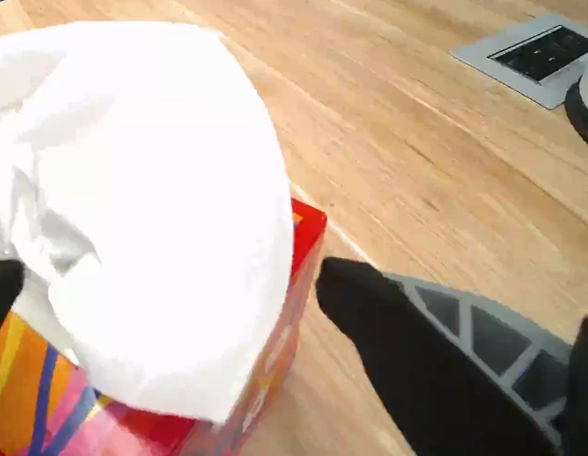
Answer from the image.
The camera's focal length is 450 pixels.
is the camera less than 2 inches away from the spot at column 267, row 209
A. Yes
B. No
B. No
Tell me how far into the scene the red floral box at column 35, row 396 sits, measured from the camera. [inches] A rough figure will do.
4 inches
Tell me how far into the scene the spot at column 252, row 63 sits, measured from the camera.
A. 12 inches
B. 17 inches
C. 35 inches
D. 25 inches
B. 17 inches
